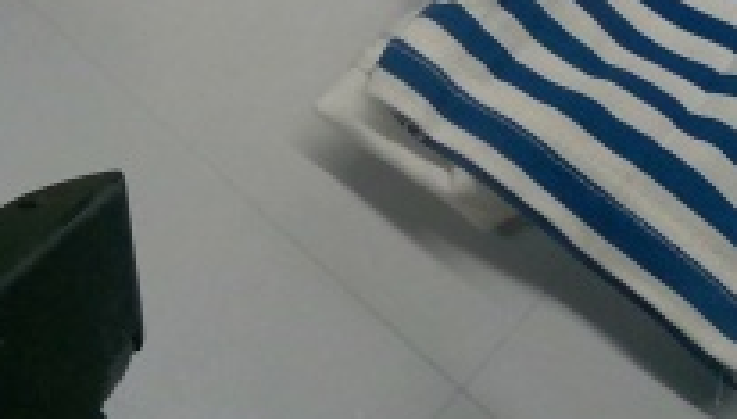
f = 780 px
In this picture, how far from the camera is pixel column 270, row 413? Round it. 20 centimeters
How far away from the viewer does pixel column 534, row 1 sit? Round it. 21 centimeters
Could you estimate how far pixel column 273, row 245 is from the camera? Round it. 22 centimeters
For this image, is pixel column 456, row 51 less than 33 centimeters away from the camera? Yes
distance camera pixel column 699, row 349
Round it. 17 centimeters
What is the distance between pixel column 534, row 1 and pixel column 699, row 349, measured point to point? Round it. 10 centimeters
